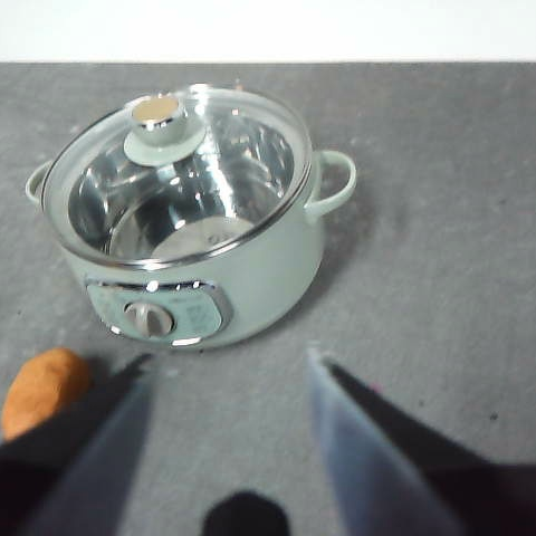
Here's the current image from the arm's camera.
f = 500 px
the lid observed depth ... 53.9 centimetres
the pot width ... 21.9 centimetres
the pot distance from lens ... 56.3 centimetres
